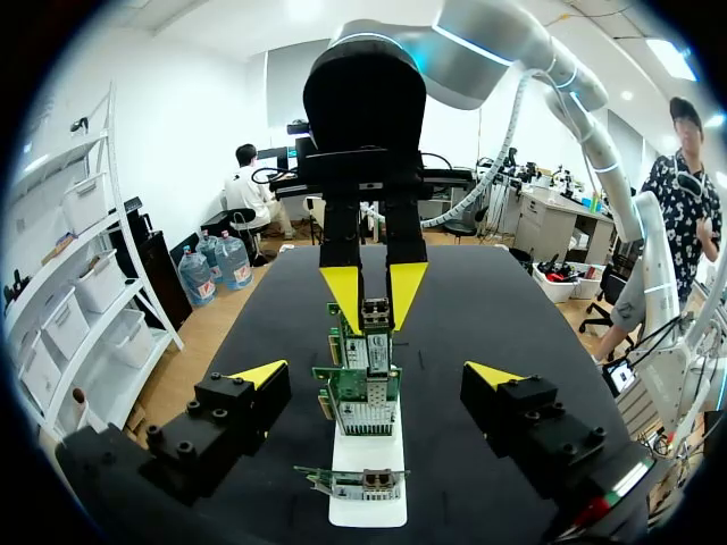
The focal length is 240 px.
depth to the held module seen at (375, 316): 0.15 metres
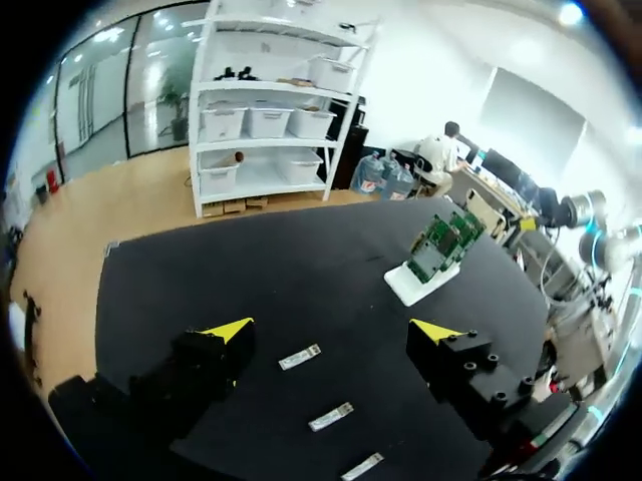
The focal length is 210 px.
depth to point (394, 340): 0.30 metres
